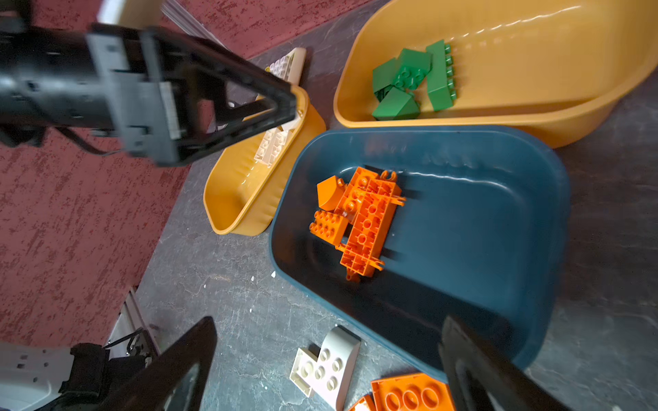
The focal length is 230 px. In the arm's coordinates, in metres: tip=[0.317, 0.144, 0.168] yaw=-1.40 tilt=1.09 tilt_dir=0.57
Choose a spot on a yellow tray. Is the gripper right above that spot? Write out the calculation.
Yellow tray: pixel (549, 60)
Where the gripper would land: (420, 334)
Offset right in the picture ≈ 0.152 m
Offset up in the picture ≈ 0.209 m
Picture right, in the arm's axes = (cos(yaw), sin(yaw)) = (cos(-1.40), sin(-1.40)) = (0.170, -0.985)
Picture up, in the arm's axes = (-sin(yaw), cos(yaw)) = (0.985, 0.170)
Move = offset right × picture right + offset up × picture up = 0.152 × (0.170, -0.985) + 0.209 × (0.985, 0.170) = (0.232, -0.114) m
Target = tip + move = (0.317, 0.144) + (0.232, -0.114) = (0.549, 0.030) m
Distance to move = √(0.232² + (-0.114)²) = 0.258 m
Lined up (within 0.02 m)? 0.258 ≥ 0.02, so no
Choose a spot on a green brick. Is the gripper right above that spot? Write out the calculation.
Green brick: pixel (442, 93)
Where the gripper would land: (420, 334)
Offset right in the picture ≈ 0.063 m
Offset up in the picture ≈ 0.207 m
Picture right, in the arm's axes = (cos(yaw), sin(yaw)) = (cos(-1.40), sin(-1.40)) = (0.170, -0.985)
Picture up, in the arm's axes = (-sin(yaw), cos(yaw)) = (0.985, 0.170)
Move = offset right × picture right + offset up × picture up = 0.063 × (0.170, -0.985) + 0.207 × (0.985, 0.170) = (0.215, -0.027) m
Target = tip + move = (0.317, 0.144) + (0.215, -0.027) = (0.532, 0.117) m
Distance to move = √(0.215² + (-0.027)²) = 0.217 m
Lined up (within 0.02 m)? 0.217 ≥ 0.02, so no
